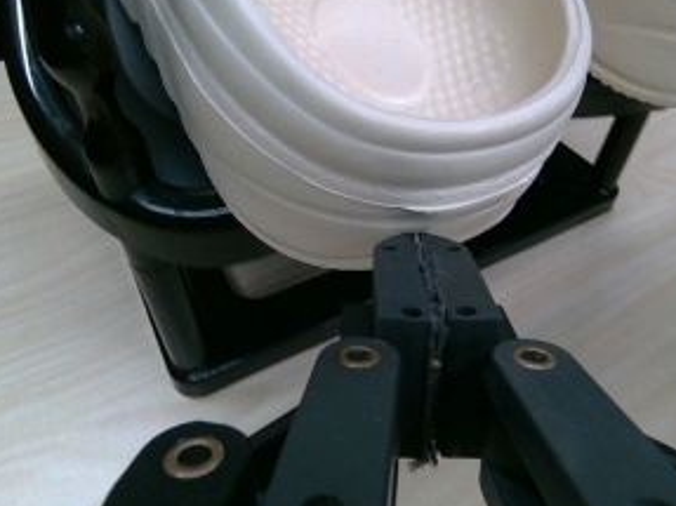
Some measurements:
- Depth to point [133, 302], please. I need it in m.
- About 0.256 meters.
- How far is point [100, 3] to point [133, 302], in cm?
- About 16.7 centimeters, straight-line.
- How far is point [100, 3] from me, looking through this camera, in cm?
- That's 11.7 centimeters.
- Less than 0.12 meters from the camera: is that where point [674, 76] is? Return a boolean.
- False
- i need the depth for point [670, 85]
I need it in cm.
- About 15.3 centimeters.
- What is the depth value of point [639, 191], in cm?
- Around 31.3 centimeters.
